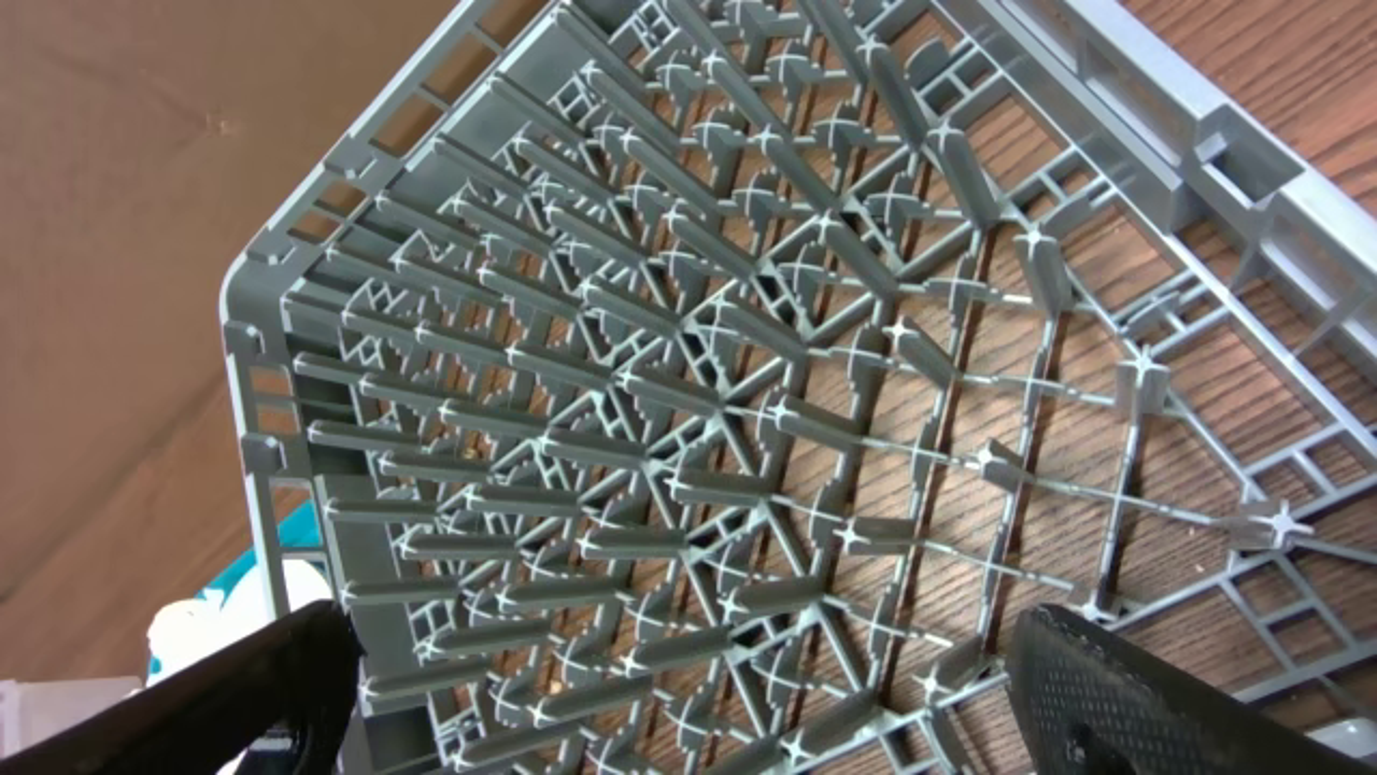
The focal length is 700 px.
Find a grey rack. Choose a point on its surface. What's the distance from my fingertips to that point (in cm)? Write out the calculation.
Where the fingertips would meet: pixel (680, 641), depth ~ 9.5 cm
Grey rack: pixel (480, 362), depth ~ 45.9 cm
Ahead = object depth - fingertip depth = 45.9 - 9.5 = 36.4 cm
Right of the fingertips ~ -13.2 cm
Down from the fingertips ~ -4.9 cm
Distance = sqrt(ahead**2 + right**2 + down**2) = sqrt(36.4**2 + (-13.2)**2 + (-4.9)**2) = 39.0 cm
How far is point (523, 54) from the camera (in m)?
0.433
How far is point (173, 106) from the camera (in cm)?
44.9
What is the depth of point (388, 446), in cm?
47.5
